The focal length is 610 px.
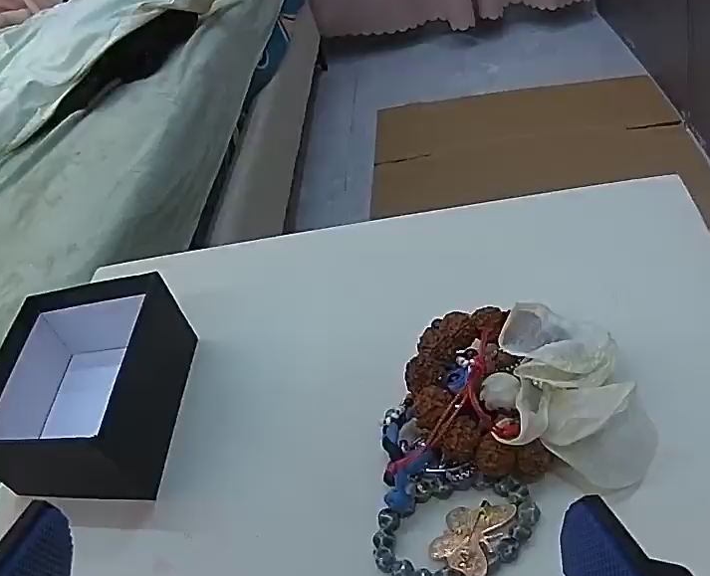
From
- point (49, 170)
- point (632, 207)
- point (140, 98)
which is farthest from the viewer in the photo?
point (140, 98)

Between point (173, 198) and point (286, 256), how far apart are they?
0.293 metres

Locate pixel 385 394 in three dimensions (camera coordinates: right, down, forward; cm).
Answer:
(1.6, 5.6, 31.8)

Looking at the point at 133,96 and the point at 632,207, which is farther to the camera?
the point at 133,96

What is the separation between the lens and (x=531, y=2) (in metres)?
1.593

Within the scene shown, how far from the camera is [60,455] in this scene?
0.277m

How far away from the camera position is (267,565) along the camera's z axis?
0.262m

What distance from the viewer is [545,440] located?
0.250 metres

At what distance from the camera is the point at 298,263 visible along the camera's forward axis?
41.3cm

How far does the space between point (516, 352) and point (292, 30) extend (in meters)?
1.279

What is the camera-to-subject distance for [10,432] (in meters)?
0.326

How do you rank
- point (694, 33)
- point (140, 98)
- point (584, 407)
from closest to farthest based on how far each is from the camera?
point (584, 407)
point (140, 98)
point (694, 33)

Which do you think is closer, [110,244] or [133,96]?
[110,244]

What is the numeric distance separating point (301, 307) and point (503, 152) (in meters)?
0.962

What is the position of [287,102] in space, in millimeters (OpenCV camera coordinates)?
(-134, -379, 1208)

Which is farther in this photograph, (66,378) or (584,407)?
(66,378)

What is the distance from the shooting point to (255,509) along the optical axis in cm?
28.6

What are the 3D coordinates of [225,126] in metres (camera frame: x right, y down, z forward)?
(-0.183, -0.234, 0.846)

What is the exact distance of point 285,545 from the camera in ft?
0.880

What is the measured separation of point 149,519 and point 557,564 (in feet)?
0.674

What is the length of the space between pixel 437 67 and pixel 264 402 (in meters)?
1.453

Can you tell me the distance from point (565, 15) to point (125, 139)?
4.931 ft

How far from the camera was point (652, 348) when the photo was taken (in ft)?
0.949
